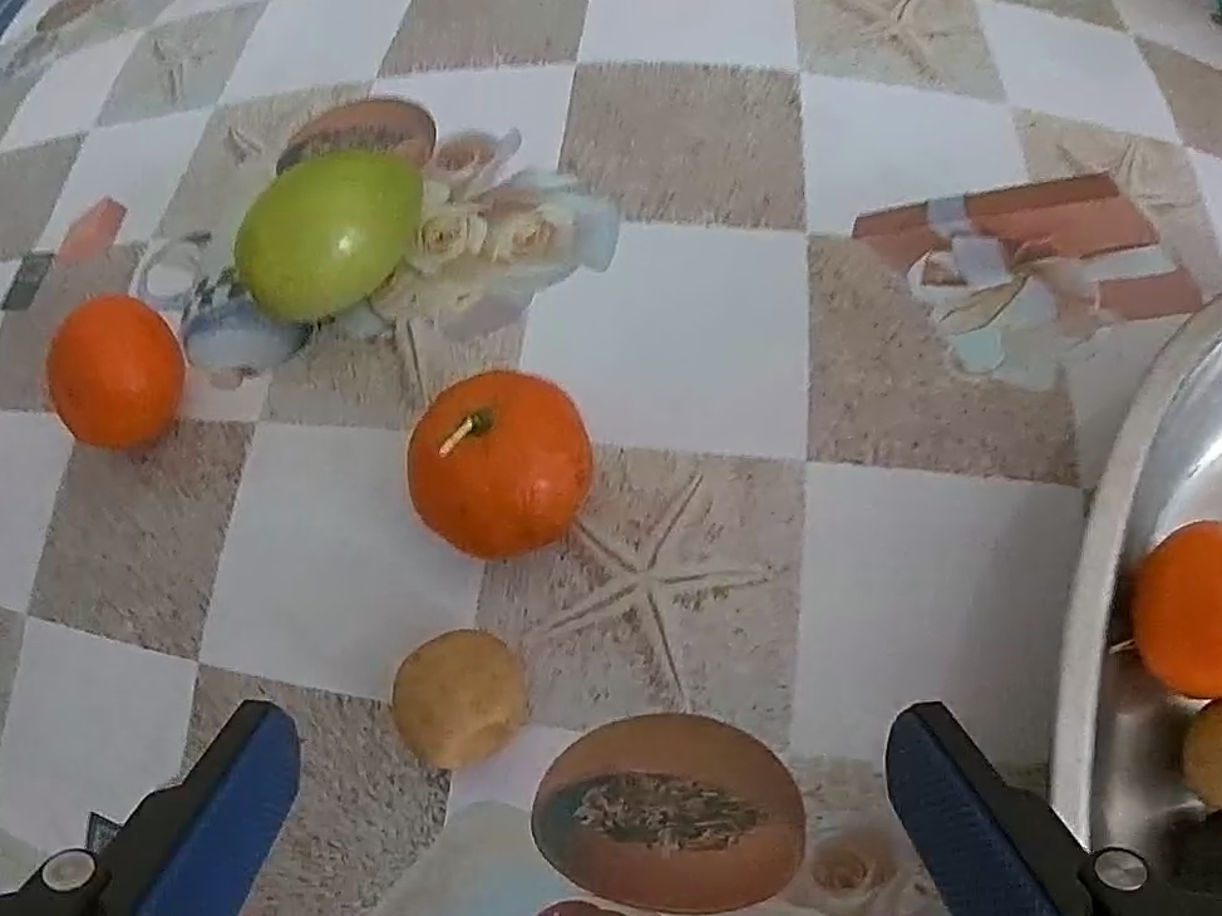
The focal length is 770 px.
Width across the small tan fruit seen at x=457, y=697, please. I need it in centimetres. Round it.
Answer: ~3 centimeters.
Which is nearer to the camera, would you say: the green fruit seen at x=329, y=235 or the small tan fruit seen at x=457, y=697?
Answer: The small tan fruit.
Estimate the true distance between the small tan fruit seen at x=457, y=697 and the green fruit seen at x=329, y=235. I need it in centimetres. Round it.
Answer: ~11 centimeters.
